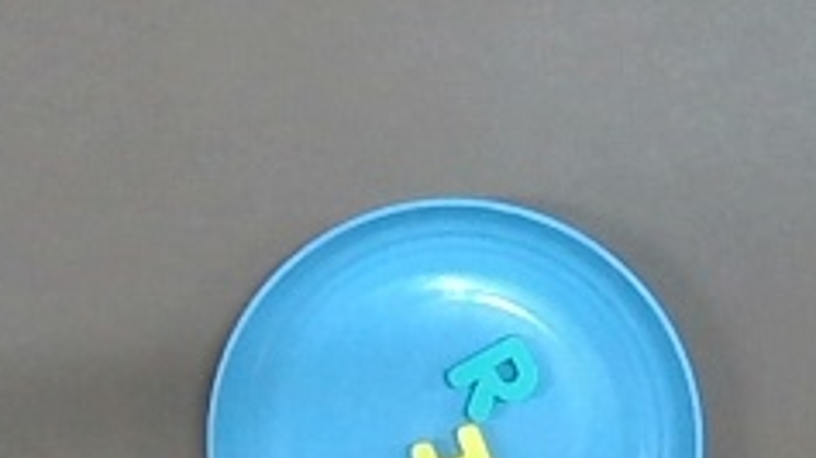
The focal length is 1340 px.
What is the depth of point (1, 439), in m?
0.56
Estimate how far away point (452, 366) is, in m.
0.55
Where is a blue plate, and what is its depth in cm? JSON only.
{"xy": [456, 421], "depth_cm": 54.7}
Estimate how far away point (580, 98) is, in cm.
54.4
